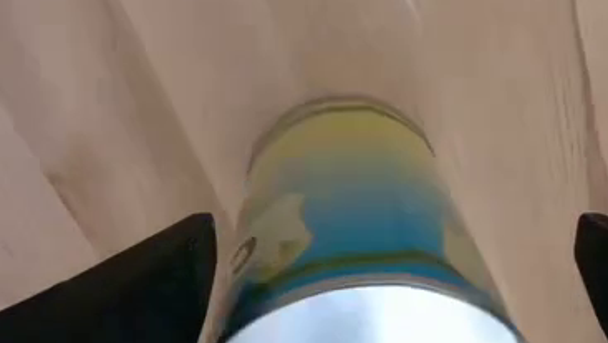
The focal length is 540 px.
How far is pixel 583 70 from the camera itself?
0.556ft

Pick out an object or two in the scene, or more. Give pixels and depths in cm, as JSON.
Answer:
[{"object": "can", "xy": [355, 287], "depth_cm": 9.1}]

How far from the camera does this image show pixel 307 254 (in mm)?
101

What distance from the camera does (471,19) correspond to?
16.4cm

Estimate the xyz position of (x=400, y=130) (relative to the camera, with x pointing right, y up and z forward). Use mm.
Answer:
(31, 13, 170)

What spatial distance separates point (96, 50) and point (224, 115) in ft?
0.142

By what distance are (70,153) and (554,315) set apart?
0.630ft

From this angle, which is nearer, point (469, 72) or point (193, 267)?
point (193, 267)

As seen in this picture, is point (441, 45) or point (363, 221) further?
point (441, 45)

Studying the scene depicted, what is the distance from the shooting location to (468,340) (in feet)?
0.317

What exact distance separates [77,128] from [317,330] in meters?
0.123

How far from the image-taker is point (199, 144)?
0.184 m

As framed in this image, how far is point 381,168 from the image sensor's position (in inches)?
5.32

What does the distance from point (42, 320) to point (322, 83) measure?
0.397 ft

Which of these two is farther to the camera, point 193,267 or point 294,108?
point 294,108

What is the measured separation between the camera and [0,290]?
211mm

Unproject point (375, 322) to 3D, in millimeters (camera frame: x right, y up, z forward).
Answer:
(12, -26, 94)

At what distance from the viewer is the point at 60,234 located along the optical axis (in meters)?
0.200
